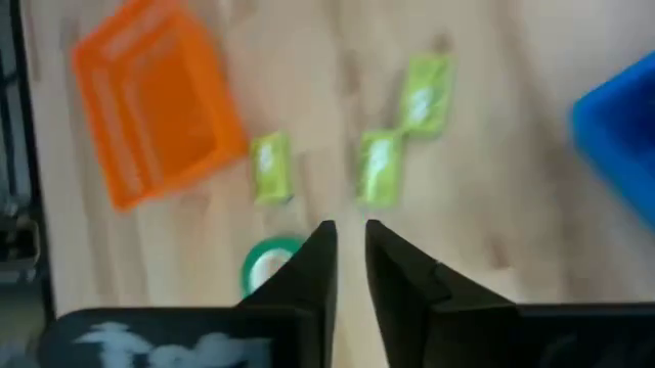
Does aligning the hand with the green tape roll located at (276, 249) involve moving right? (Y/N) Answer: N.
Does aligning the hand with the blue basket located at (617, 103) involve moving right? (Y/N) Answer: Y.
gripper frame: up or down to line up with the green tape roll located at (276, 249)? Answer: Down.
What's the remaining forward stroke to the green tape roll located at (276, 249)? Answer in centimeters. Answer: 12 centimeters.
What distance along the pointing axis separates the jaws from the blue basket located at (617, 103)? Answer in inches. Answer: 3 inches.
